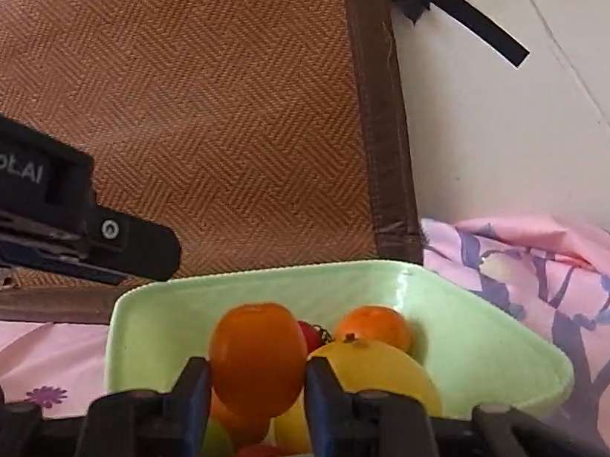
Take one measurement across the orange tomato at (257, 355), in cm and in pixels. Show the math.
True size: about 3.1 cm
Endpoints: (257, 304), (257, 419)
Size in the image = 419 - 304 = 115 px
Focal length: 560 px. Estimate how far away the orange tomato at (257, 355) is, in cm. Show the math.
Distance from the camera = focal length * true size / size in the image = 560 * 3.1 / 115 = 15.1 cm
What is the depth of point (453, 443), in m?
0.088
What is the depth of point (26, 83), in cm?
45.2
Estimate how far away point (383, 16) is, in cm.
39.7
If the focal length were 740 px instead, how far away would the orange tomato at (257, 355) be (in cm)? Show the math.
Distance from the camera = focal length * true size / size in the image = 740 * 3.1 / 115 = 19.9 cm
